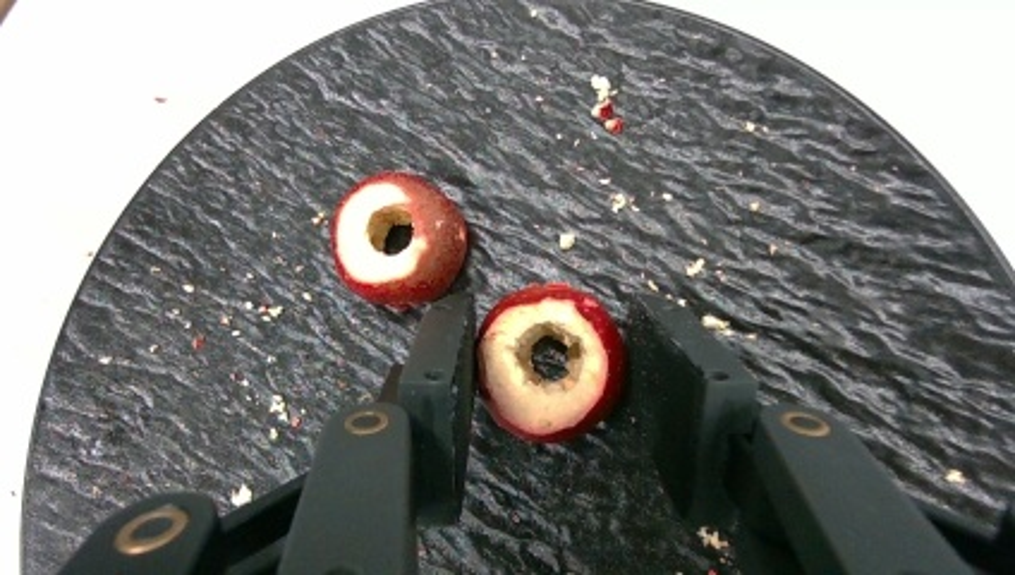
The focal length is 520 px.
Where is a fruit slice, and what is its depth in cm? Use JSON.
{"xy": [551, 353], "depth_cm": 9.3}
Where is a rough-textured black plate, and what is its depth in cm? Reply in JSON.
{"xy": [774, 185], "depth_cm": 10.6}
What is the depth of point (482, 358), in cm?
9.0
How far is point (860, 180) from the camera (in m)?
0.100
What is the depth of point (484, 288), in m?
0.121
